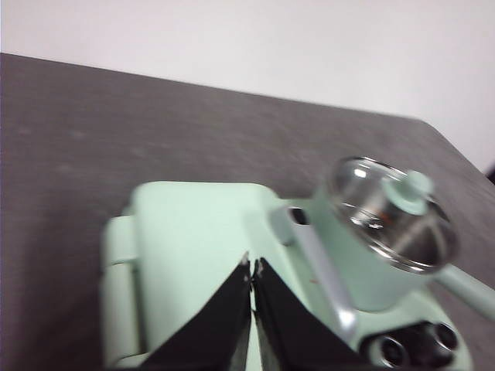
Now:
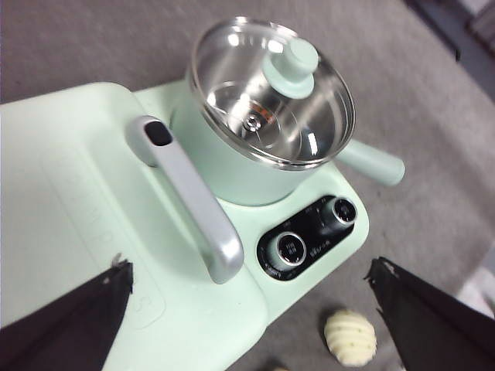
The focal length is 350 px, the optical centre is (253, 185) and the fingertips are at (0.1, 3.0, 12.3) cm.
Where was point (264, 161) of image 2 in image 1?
[380, 254]
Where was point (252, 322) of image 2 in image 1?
out of view
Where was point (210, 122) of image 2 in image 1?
[339, 216]
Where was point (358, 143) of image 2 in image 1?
[458, 270]
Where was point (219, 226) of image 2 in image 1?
[339, 296]
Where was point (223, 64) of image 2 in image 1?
[349, 187]
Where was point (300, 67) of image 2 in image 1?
[417, 189]
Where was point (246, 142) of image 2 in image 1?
[368, 235]
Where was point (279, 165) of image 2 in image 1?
[393, 261]
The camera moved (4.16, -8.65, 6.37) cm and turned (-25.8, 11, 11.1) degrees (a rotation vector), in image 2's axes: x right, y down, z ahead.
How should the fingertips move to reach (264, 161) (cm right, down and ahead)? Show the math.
Match in image 1: (380, 254)
Lens distortion: small
Without the rotation = (380, 254) rotated by (25.8, -11, -11.1) degrees = (305, 75)
Shift in y = 75 - 161 = -86 px
Pixels from centre = 75 - 185 = -110 px
Depth = (focal length · move down - pixels from centre · move ahead) / shift = (350 · (-8.65) - (-110) · 6.37) / (-86) = (-3027.5 - (-700.7)) / (-86) = -2326.8 / (-86) = 27.1 cm
Right of the camera = (x - centre x) · depth / focal length = (264 - 253) · 27.1 / 350 = 0.9 cm
Down from the camera = (y - centre y) · depth / focal length = (161 - 185) · 27.1 / 350 = -1.9 cm
From the fingertips = (right, down, depth) - fingertips = (0.9, -1.9, 27.1) - (0.1, 3.0, 12.3) = (0.8, -4.9, 14.8) cm
Is that point where the fingertips would close? no
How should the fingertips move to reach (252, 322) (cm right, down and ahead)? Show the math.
Match in image 1: out of view, so can't triangulate
Depth by eye ≈ 26.6 cm
Right of the camera = (x - centre x) · depth / focal length = (252 - 253) · 26.6 / 350 = -0.1 cm
Down from the camera = (y - centre y) · depth / focal length = (322 - 185) · 26.6 / 350 = 10.4 cm
From the fingertips = (right, down, depth) - fingertips = (-0.1, 10.4, 26.6) - (0.1, 3.0, 12.3) = (-0.2, 7.4, 14.3) cm
Is that point where the fingertips would close? no
